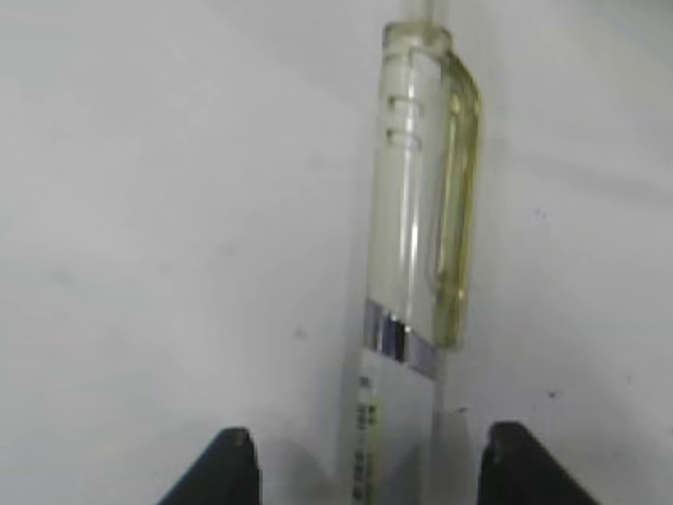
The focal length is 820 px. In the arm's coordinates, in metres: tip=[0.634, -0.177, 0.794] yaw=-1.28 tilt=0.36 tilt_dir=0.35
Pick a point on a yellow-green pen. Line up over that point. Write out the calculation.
Yellow-green pen: at (402, 342)
Going straight down, the gripper lands at: (363, 446)
Offset right in the image ~ 0.007 m
Offset up in the image ~ 0.016 m
Image right, in the arm's axes = (cos(yaw), sin(yaw)) = (cos(-1.28), sin(-1.28)) = (0.287, -0.958)
Image up, in the arm's axes = (-sin(yaw), cos(yaw)) = (0.958, 0.287)
Move = offset right * image right + offset up * image up = 0.007 * (0.287, -0.958) + 0.016 * (0.958, 0.287) = (0.017, -0.002) m
Target = tip + move = (0.634, -0.177) + (0.017, -0.002) = (0.651, -0.179) m
Length of the move = sqrt(0.017**2 + (-0.002)**2) = 0.017 m
Lined up already (within 0.02 m)? 0.017 < 0.02, so yes
